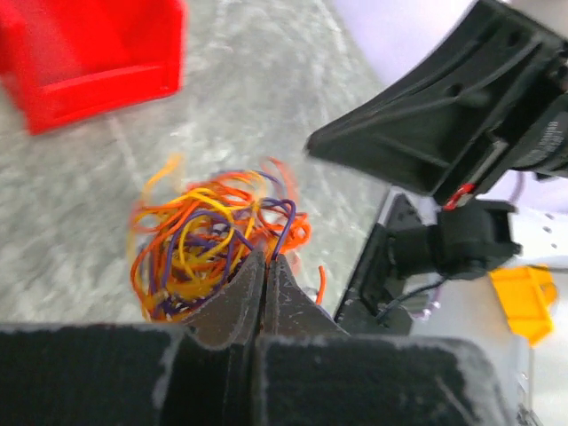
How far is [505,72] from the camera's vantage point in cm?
18.7

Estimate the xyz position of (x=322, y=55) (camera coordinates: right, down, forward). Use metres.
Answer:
(0.053, -0.217, 0.527)

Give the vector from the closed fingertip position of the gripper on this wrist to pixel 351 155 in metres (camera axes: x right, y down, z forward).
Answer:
(0.043, -0.051, 0.069)

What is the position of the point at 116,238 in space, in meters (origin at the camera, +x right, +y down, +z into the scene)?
(-0.122, 0.019, 0.280)

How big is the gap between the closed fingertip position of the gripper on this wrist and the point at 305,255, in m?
0.27

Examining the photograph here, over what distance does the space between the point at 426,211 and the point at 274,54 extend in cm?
33.9

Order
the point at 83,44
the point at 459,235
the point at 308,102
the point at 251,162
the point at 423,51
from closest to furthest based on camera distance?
the point at 83,44 < the point at 251,162 < the point at 459,235 < the point at 308,102 < the point at 423,51

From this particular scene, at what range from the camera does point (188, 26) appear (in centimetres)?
37.4

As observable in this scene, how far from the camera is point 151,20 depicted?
285mm

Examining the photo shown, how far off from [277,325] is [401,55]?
0.64 meters

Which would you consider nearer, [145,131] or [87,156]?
[87,156]

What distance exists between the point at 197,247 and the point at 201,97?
0.779 ft

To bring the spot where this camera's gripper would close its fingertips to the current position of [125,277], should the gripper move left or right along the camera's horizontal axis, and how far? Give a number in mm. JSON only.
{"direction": "left", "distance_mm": 110}

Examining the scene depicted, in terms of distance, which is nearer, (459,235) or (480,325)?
(459,235)

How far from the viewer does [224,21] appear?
411 mm

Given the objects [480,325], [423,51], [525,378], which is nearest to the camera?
[423,51]

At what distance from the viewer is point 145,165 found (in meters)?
0.31

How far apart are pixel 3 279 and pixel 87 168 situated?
91mm

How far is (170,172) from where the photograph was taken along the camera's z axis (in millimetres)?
323

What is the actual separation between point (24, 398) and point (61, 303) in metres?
0.25

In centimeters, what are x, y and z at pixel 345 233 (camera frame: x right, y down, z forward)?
(7.6, 2.6, 46.9)

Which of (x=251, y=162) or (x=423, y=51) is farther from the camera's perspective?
(x=423, y=51)

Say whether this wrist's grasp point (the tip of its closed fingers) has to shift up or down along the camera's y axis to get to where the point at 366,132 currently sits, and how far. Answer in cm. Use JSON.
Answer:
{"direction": "up", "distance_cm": 6.2}

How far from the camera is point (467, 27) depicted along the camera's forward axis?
0.20 meters

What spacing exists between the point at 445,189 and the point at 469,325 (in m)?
0.51

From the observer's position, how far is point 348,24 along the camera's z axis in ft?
1.98

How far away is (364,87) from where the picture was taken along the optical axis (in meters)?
0.59
